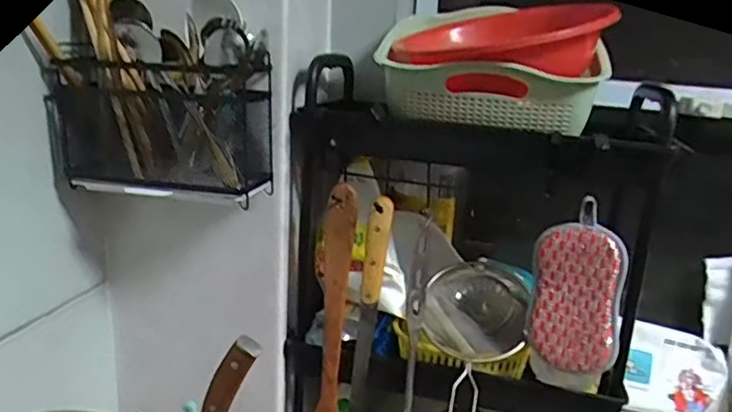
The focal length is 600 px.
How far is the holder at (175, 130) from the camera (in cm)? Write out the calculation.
Endpoints: (49, 100), (271, 99)
Physical size ≈ 22.8 cm
Size in the image = √((271 - 49)² + (100 - 99)²) = 222 px
Distance from the camera = focal length · physical size / size in the image = 600 · 22.8 / 222 = 61.6 cm
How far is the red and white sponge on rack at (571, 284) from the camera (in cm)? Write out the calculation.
Endpoints: (586, 194), (570, 372)
Physical size ≈ 17.7 cm
Size in the image = √((586 - 570)² + (372 - 194)²) = 179 px
Distance from the camera = focal length · physical size / size in the image = 600 · 17.7 / 179 = 59.3 cm
